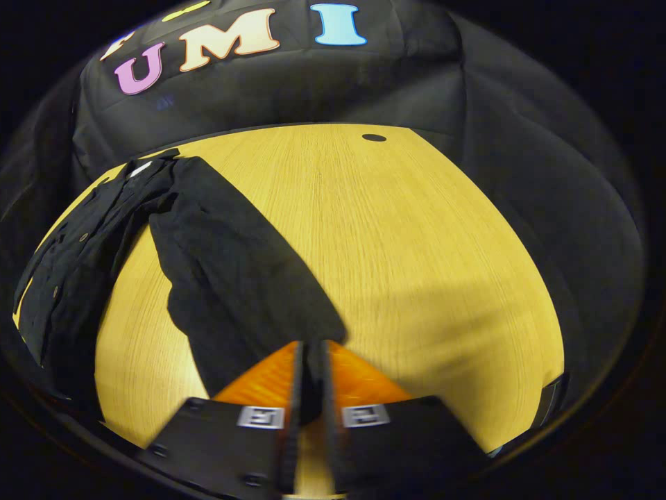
Depth-wise, the table at (423, 243) exceeds the surface at (208, 262) by 0.034 m.
The segment joining the surface at (237, 176) and the table at (423, 243) has a length of 0.291 m.
The Euclidean distance from the surface at (341, 196) to the surface at (356, 263) measures 0.120 m.
In the real scene, the surface at (359, 330) and the surface at (304, 174) are separated by 0.266 m, point to point.
The actual distance between the surface at (208, 262) and the surface at (349, 296) is close to 0.133 m.
Of the surface at (359, 330) and the surface at (341, 196), the one nearer the lens is the surface at (359, 330).
